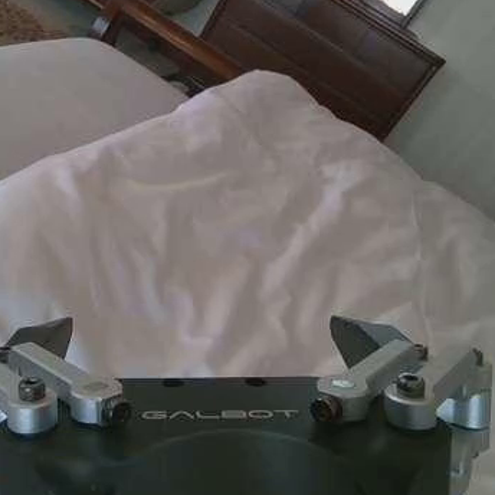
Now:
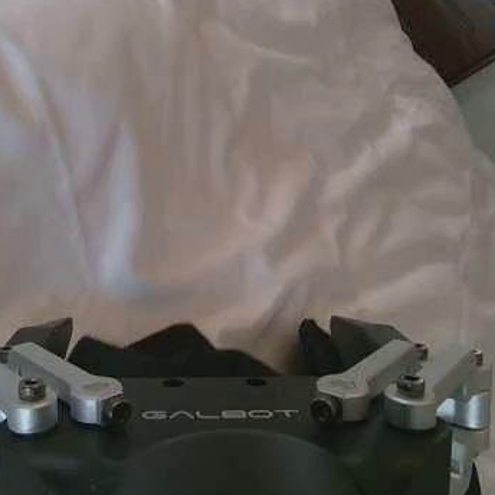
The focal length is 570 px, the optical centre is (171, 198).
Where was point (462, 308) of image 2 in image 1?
[427, 341]
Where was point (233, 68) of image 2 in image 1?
[148, 213]
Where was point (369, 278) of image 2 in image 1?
[323, 347]
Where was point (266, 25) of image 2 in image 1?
[173, 162]
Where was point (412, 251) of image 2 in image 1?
[364, 306]
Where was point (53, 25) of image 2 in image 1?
out of view
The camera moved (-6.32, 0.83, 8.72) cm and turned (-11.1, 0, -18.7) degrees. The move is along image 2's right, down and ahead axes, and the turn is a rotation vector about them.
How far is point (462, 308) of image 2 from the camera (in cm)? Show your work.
In image 1: (427, 341)
Lens distortion: small
Without the rotation = (427, 341) rotated by (11.1, 0, 18.7) degrees = (377, 300)
Disparity in x = 377 − 462 = -85 px
Pixels from centre = 377 − 171 = 206 px
Depth = (focal length × move right − pixels from centre × move ahead) ÷ disparity = (570 × (-6.32) − 206 × 8.72) ÷ (-85) = (-3602.4 − 1796.32) ÷ (-85) = -5398.72 ÷ (-85) = 63.5 cm
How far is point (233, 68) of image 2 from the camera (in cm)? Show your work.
In image 1: (148, 213)
Lens distortion: small
Without the rotation = (148, 213) rotated by (11.1, 0, 18.7) degrees = (162, 95)
Disparity in x = 162 − 233 = -71 px
Pixels from centre = 162 − 171 = -9 px
Depth = (focal length × move right − pixels from centre × move ahead) ÷ disparity = (570 × (-6.32) − (-9) × 8.72) ÷ (-71) = (-3602.4 − (-78.48)) ÷ (-71) = -3523.92 ÷ (-71) = 49.6 cm
